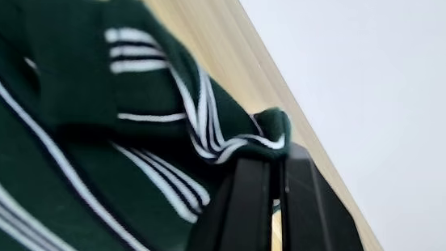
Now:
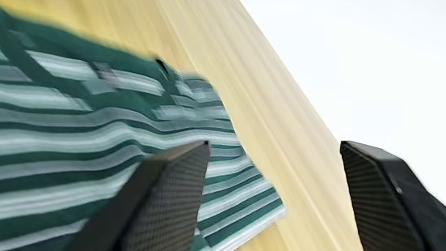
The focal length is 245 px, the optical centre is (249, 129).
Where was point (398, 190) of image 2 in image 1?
on the gripper
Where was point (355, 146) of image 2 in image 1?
on the gripper
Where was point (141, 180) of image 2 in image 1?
on the gripper
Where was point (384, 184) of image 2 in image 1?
on the gripper
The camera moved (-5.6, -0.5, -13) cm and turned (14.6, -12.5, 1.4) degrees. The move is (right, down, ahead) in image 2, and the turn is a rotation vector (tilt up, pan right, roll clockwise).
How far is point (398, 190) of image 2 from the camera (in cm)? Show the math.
Same point in image 1: it moves with the camera, so can't triangulate
Estimated depth ≈ 6.2 cm
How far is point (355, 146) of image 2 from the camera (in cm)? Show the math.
Same point in image 1: it moves with the camera, so can't triangulate
Estimated depth ≈ 8.8 cm
